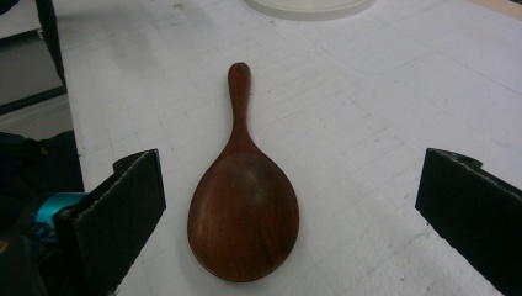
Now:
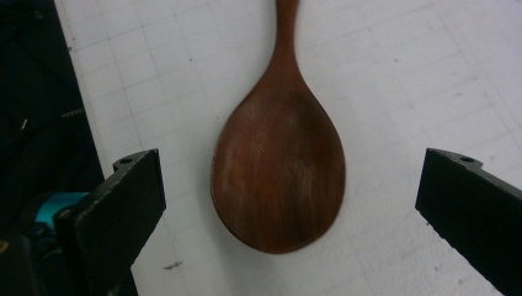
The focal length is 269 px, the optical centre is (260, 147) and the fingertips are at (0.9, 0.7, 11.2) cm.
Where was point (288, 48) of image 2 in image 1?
[243, 127]
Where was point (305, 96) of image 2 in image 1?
[259, 156]
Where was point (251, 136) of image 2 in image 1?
[220, 190]
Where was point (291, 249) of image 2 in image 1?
[261, 276]
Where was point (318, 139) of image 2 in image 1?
[273, 185]
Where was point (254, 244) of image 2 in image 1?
[227, 277]
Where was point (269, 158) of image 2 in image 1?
[235, 206]
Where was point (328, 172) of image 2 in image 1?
[284, 208]
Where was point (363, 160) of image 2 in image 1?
[315, 198]
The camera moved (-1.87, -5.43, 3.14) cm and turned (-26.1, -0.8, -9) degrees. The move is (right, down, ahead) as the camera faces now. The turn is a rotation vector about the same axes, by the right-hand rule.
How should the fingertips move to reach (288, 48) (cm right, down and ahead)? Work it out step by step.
Same point in image 1: (243, 127)
Lens distortion: small
With the camera's turn undone = (243, 127) rotated by (26.1, 0.8, 9) degrees = (259, -13)
Shift in y = -13 − 48 = -61 px
Pixels from centre = -13 − 147 = -160 px
Depth = (focal length × move down − pixels from centre × move ahead) / shift = (269 × (-5.43) − (-160) × 3.14) / (-61) = (-1460.67 − (-502.4)) / (-61) = -958.27 / (-61) = 15.7 cm
Right of the camera = (x − centre x) × depth / focal length = (288 − 260) × 15.7 / 269 = 1.6 cm
Down from the camera = (y − centre y) × depth / focal length = (48 − 147) × 15.7 / 269 = -5.8 cm
From the fingertips = (right, down, depth) − fingertips = (1.6, -5.8, 15.7) − (0.9, 0.7, 11.2) = (0.7, -6.5, 4.5) cm
Between the fingers? no
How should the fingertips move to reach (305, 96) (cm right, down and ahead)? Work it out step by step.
Same point in image 1: (259, 156)
Lens distortion: small
With the camera's turn undone = (259, 156) rotated by (26.1, 0.8, 9) degrees = (272, 27)
Shift in y = 27 − 96 = -69 px
Pixels from centre = 27 − 147 = -120 px
Depth = (focal length × move down − pixels from centre × move ahead) / shift = (269 × (-5.43) − (-120) × 3.14) / (-69) = (-1460.67 − (-376.8)) / (-69) = -1083.87 / (-69) = 15.7 cm
Right of the camera = (x − centre x) × depth / focal length = (305 − 260) × 15.7 / 269 = 2.6 cm
Down from the camera = (y − centre y) × depth / focal length = (96 − 147) × 15.7 / 269 = -3.0 cm
From the fingertips = (right, down, depth) − fingertips = (2.6, -3.0, 15.7) − (0.9, 0.7, 11.2) = (1.7, -3.7, 4.5) cm
Between the fingers? no
